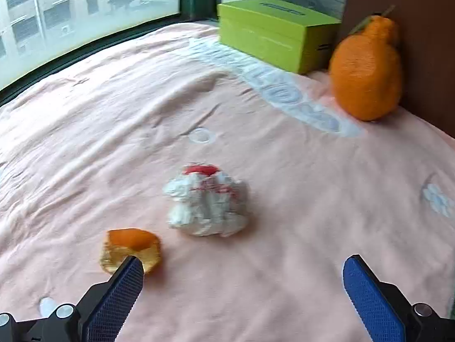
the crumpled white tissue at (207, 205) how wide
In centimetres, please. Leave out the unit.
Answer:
5.5
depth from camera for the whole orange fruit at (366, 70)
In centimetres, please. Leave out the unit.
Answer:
26.3
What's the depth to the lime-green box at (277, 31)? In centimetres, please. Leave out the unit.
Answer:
35.5
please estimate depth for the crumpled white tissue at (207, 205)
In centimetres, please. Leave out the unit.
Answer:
17.4
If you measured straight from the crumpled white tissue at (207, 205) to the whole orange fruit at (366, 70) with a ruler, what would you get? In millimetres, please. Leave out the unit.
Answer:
252
